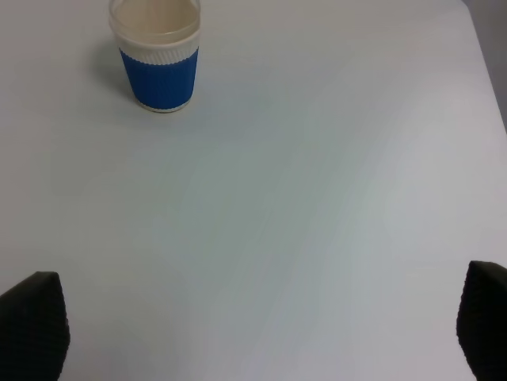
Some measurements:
Along the line the hand is pointing, how far ahead of the fingertips does the blue-sleeved cup at x=156, y=56 lie in centimeters? Round it. Just the number.
Answer: 23
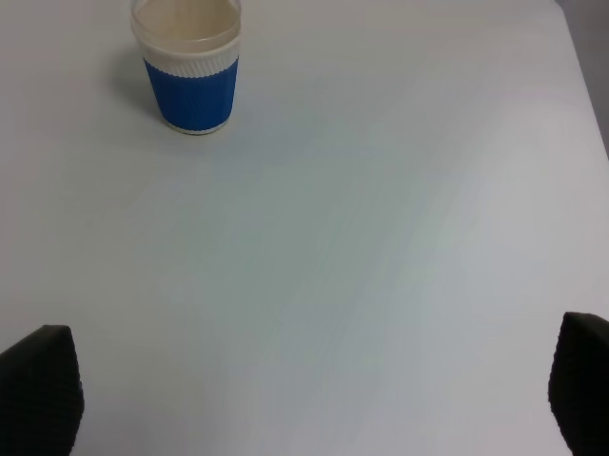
Along the line the hand is pointing, how far ahead of the fingertips does the blue-sleeved white cup at x=187, y=66 lie in centimeters? Round it. Just the number.
Answer: 23
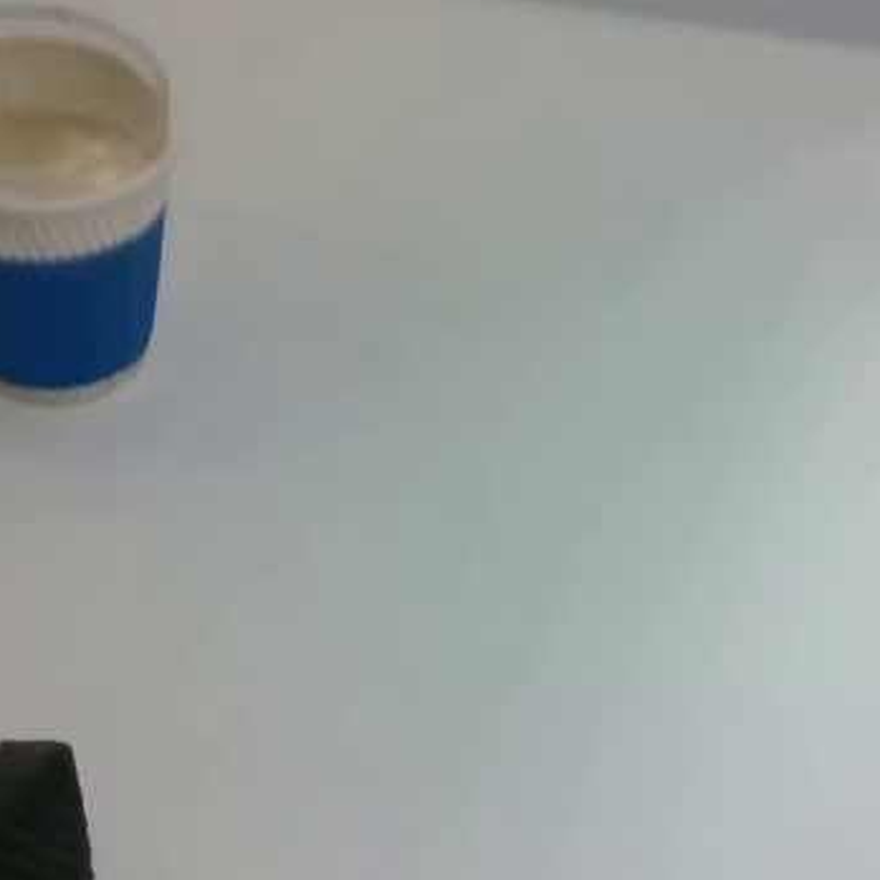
Along the line the hand is pointing, how far ahead of the fingertips does the blue-sleeved cup at x=34, y=206 lie in centimeters? Round it. Just the number.
Answer: 23
